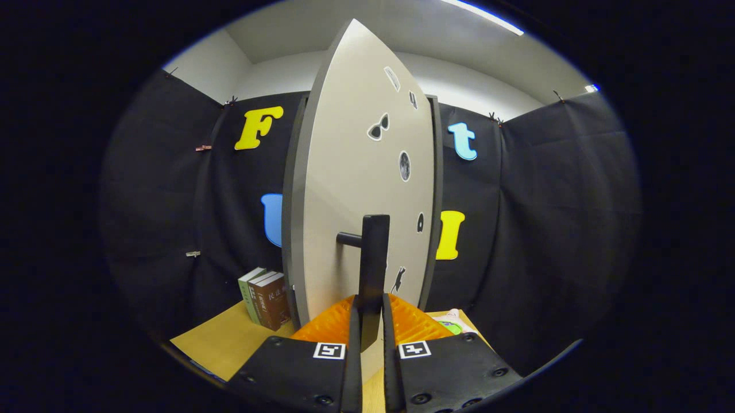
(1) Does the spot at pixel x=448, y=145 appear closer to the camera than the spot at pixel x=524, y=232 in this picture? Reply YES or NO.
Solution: NO
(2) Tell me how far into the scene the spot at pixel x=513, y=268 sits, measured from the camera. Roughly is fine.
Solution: 88 cm
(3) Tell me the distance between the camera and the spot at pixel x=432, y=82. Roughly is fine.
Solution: 105 cm
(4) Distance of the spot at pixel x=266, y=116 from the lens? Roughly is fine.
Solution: 82 cm
